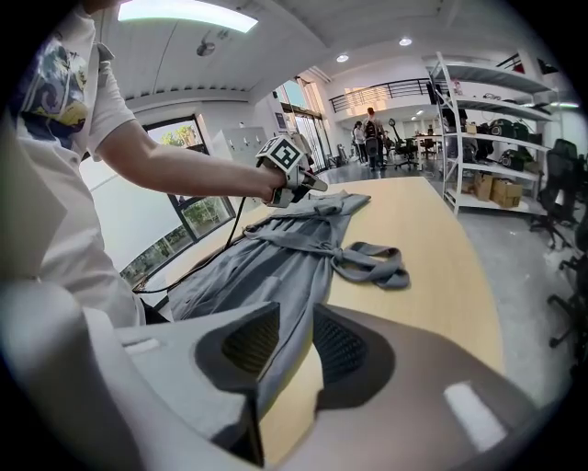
Range to point x=218, y=229 (cm)? Reply in plain English. 238.9 cm or so.
Tell me the distance from the viewpoint to point x=280, y=229. Use cm. Reply in plain English. I'd estimate 45.1 cm.
farther from camera: point x=373, y=259 than point x=254, y=256? (Y/N) N
In terms of depth, which comes first from the camera: point x=166, y=219 or point x=399, y=202? Reply in plain English. Point x=399, y=202 is closest.
Point x=267, y=130 is how far from the camera (cm)? Reply in plain English. It's about 280.1 cm away.
